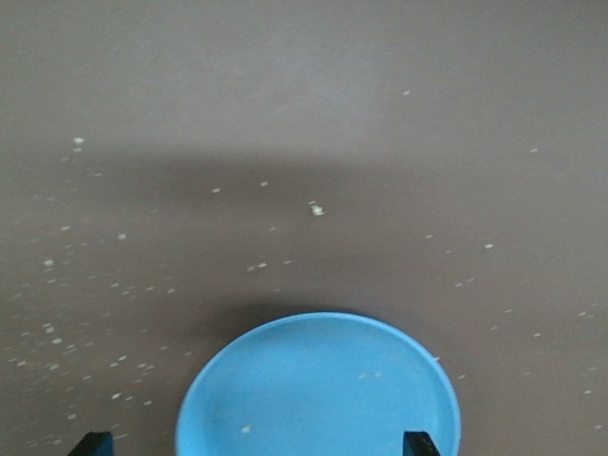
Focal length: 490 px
From the lens, pixel (499, 23) is about 314 millimeters away.
In camera coordinates, pixel (398, 259) has a depth of 338 millimeters.
Going straight from pixel (520, 316) to pixel (499, 23) covers 200 millimeters.
